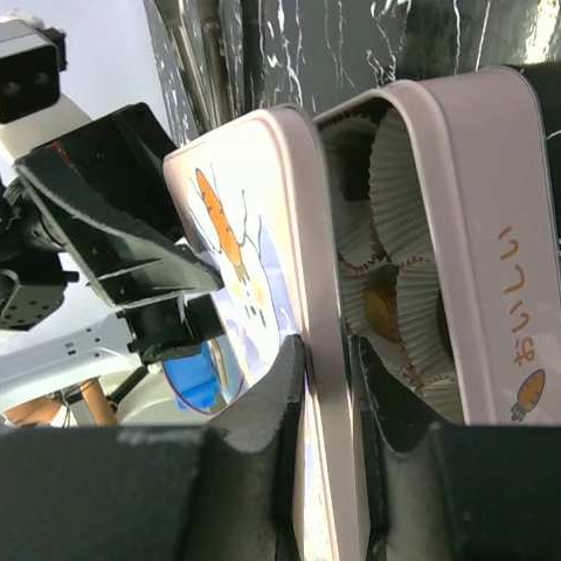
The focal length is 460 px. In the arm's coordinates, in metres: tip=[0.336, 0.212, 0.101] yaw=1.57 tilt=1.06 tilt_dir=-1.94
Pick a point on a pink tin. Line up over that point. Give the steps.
Pink tin: at (507, 234)
Going straight down, the gripper lands at: (523, 269)
Gap right in the image ≈ 0.011 m, after correcting for the viewing angle (in raw pixels, the point is left of the landing spot)
Gap up in the image ≈ 0.027 m
Image right, in the arm's axes = (cos(yaw), sin(yaw)) = (cos(1.57), sin(1.57)) = (0.001, 1.000)
Image up, in the arm's axes = (-sin(yaw), cos(yaw)) = (-1.000, 0.001)
Move = gap right × image right + gap up × image up = 0.011 × (0.001, 1.000) + 0.027 × (-1.000, 0.001) = (-0.027, 0.011) m
Target = tip + move = (0.336, 0.212) + (-0.027, 0.011) = (0.309, 0.223) m
Distance to move = √((-0.027)² + 0.011²) = 0.029 m
Already lined up (within 0.02 m)? 0.029 ≥ 0.02, so no
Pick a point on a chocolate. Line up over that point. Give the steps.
Chocolate: at (376, 312)
Going straight down, the gripper lands at: (523, 269)
Gap right in the image ≈ -0.063 m
Gap up in the image ≈ -0.049 m
Image right, in the arm's axes = (cos(yaw), sin(yaw)) = (cos(1.57), sin(1.57)) = (0.001, 1.000)
Image up, in the arm's axes = (-sin(yaw), cos(yaw)) = (-1.000, 0.001)
Move = gap right × image right + gap up × image up = -0.063 × (0.001, 1.000) + (-0.049) × (-1.000, 0.001) = (0.049, -0.063) m
Target = tip + move = (0.336, 0.212) + (0.049, -0.063) = (0.385, 0.149) m
Distance to move = √(0.049² + (-0.063)²) = 0.080 m
Already lined up (within 0.02 m)? 0.080 ≥ 0.02, so no
